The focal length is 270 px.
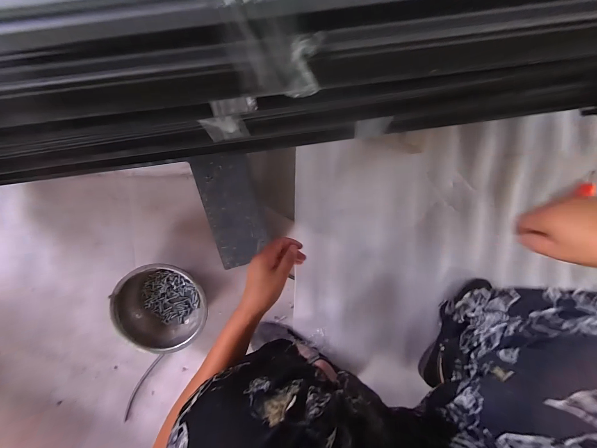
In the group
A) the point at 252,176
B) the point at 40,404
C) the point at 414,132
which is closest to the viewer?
the point at 414,132

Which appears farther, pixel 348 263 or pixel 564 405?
pixel 348 263

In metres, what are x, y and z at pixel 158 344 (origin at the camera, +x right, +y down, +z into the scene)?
(-0.309, 0.265, 0.600)

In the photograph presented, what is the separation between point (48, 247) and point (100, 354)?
10.15 inches

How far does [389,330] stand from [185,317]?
0.458 meters

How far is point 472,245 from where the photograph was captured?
0.576 meters

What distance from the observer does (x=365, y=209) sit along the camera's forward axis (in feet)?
1.880

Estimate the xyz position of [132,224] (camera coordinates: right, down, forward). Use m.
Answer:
(-0.359, 0.000, 0.590)

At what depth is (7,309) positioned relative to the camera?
0.579m

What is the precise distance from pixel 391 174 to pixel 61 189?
679 mm

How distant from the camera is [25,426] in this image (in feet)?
2.119

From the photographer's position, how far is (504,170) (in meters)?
0.557

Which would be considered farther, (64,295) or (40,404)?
(40,404)

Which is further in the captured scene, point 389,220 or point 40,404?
point 40,404

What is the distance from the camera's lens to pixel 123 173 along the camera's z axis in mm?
552

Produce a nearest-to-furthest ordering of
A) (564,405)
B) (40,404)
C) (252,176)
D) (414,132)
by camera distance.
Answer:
(564,405) < (414,132) < (252,176) < (40,404)

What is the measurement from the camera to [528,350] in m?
0.267

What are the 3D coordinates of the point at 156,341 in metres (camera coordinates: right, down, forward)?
(-0.311, 0.259, 0.600)

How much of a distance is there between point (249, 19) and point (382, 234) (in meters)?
0.497

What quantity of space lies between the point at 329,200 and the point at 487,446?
0.420 meters

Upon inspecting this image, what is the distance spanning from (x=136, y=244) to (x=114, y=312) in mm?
140

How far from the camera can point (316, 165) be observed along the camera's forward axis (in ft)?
1.811

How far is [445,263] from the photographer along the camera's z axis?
0.586m
